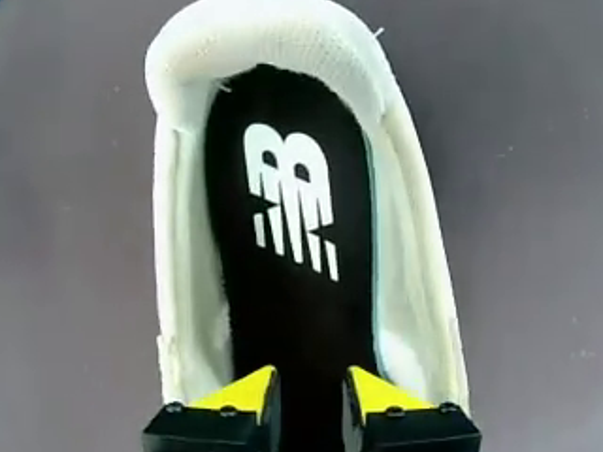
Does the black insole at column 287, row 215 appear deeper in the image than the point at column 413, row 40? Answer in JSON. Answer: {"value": false}
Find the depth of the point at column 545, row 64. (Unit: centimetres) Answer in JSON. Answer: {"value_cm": 16.7}
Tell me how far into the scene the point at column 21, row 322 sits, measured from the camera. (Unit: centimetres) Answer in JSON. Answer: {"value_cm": 19.7}
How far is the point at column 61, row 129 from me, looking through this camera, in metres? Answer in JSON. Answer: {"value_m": 0.177}
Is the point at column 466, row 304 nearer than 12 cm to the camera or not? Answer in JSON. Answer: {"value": false}
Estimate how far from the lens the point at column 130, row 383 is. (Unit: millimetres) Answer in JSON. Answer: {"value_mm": 201}
